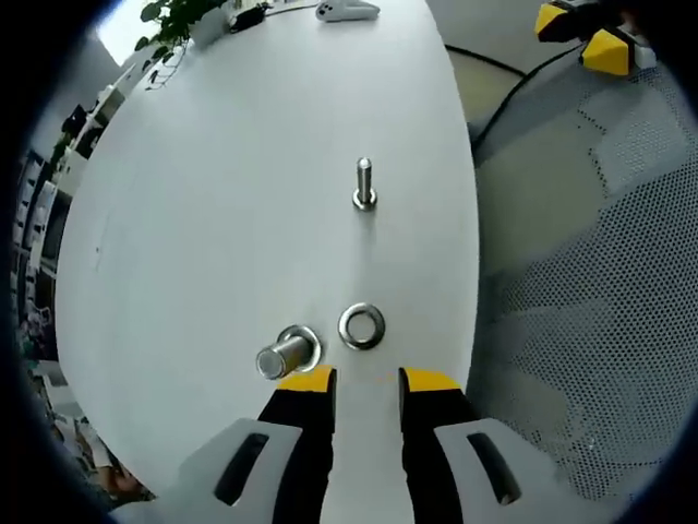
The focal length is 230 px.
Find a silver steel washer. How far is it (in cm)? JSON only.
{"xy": [362, 308], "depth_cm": 18.0}
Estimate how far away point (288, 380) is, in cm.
9.1
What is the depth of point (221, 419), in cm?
16.3
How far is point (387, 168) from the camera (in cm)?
20.4
